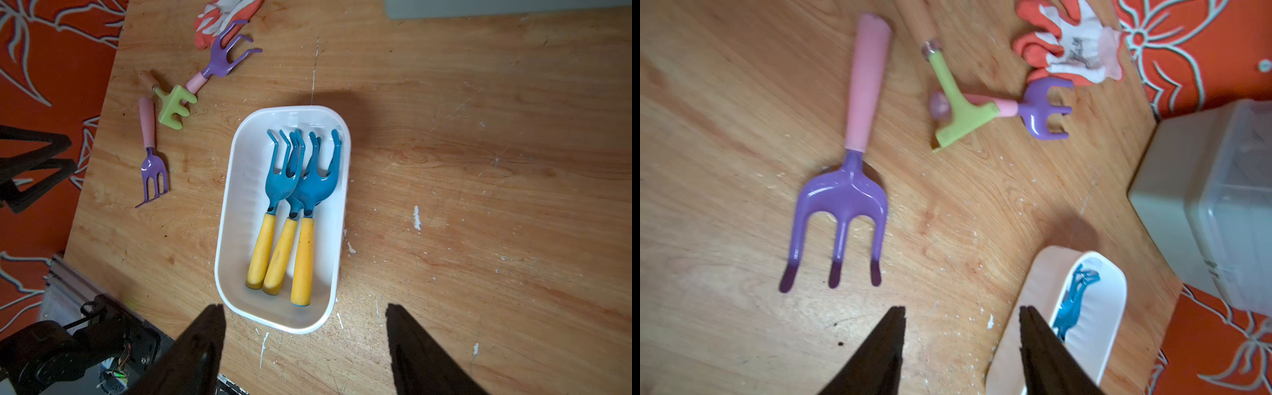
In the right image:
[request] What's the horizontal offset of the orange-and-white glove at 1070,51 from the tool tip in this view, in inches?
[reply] 6.0 inches right, more or less.
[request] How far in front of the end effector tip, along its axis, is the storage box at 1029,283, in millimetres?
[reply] 156 millimetres from the fingertips.
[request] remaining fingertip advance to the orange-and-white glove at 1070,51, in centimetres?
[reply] 28.8 centimetres forward.
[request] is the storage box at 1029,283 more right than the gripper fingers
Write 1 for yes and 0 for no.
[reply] 1
